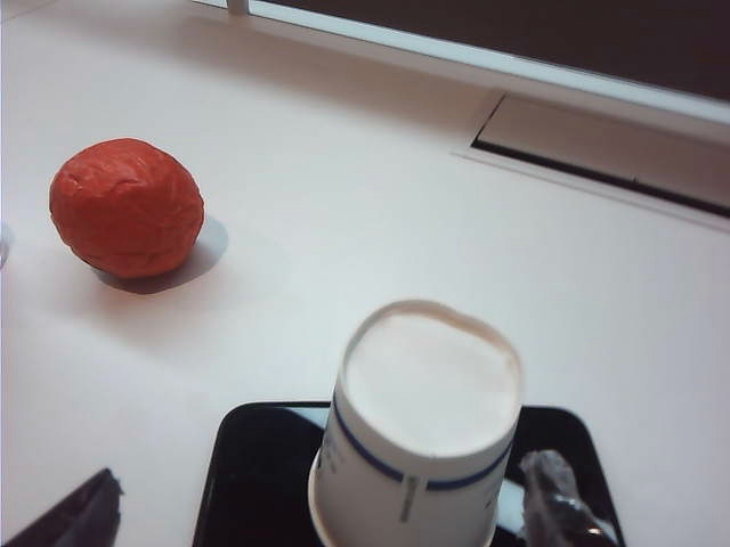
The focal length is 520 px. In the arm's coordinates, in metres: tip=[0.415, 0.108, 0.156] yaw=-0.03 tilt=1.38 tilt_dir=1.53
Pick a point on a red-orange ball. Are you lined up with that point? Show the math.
Red-orange ball: pixel (126, 202)
Going straight down, the gripper lands: below the image
Error right in the image: about -0.113 m
Error up in the image: about 0.163 m
Image right, in the arm's axes = (cos(yaw), sin(yaw)) = (cos(-0.03), sin(-0.03)) = (1.000, -0.030)
Image up, in the arm's axes = (-sin(yaw), cos(yaw)) = (0.030, 1.000)
Move = error right * image right + error up * image up = -0.113 * (1.000, -0.030) + 0.163 * (0.030, 1.000) = (-0.108, 0.166) m
Target = tip + move = (0.415, 0.108) + (-0.108, 0.166) = (0.307, 0.274) m
Distance to move = sqrt((-0.108)^2 + 0.166^2) = 0.198 m
Lined up (within 0.02 m)? 0.198 >= 0.02, so no
